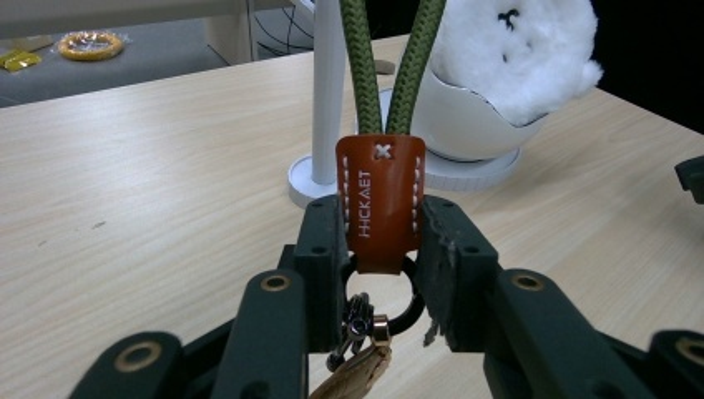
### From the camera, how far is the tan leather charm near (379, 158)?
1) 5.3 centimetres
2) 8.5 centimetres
2) 8.5 centimetres

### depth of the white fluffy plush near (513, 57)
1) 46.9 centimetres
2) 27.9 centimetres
2) 27.9 centimetres

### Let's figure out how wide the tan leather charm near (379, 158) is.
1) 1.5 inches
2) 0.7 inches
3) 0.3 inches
2) 0.7 inches

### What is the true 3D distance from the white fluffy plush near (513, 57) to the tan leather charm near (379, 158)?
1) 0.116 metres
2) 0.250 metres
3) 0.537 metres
2) 0.250 metres

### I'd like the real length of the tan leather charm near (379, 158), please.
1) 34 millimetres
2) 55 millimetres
1) 34 millimetres

